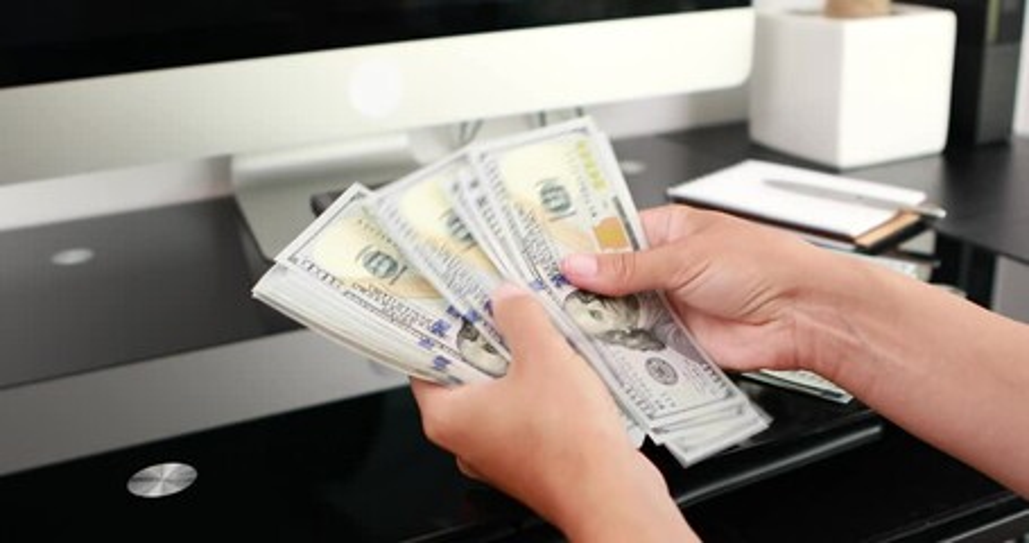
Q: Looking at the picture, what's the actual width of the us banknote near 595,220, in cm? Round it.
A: around 6 cm
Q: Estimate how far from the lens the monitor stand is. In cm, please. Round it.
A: around 107 cm
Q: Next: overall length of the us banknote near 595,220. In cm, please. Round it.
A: around 17 cm
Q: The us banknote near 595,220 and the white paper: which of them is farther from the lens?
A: the white paper
